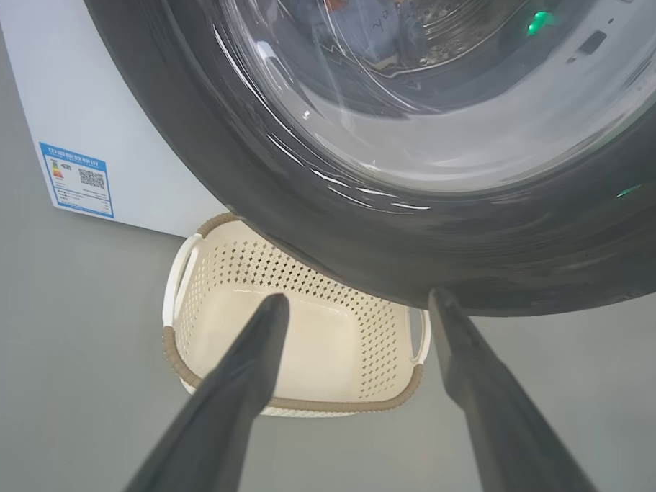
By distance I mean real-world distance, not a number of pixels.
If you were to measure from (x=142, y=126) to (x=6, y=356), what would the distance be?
0.28 m

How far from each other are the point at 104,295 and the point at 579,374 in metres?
0.83

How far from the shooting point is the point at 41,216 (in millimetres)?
472

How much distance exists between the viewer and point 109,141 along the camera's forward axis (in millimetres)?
380

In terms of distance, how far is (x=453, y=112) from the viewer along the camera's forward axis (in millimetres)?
355

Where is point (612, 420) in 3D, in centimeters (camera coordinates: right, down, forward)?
(55.9, 34.6, 61.4)

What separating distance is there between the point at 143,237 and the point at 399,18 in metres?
0.43

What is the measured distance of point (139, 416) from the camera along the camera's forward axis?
15.36 inches

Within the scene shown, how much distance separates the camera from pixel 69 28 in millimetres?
289

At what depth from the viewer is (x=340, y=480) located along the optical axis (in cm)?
41.0

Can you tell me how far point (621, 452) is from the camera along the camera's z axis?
1.894 ft

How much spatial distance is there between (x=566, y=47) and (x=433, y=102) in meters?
0.13

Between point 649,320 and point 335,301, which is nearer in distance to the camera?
point 335,301

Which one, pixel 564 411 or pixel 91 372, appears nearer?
pixel 91 372

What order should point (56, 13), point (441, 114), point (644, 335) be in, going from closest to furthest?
point (56, 13) → point (441, 114) → point (644, 335)

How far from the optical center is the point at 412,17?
0.35 m

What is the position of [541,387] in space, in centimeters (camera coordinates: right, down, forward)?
(39.0, 26.2, 59.3)
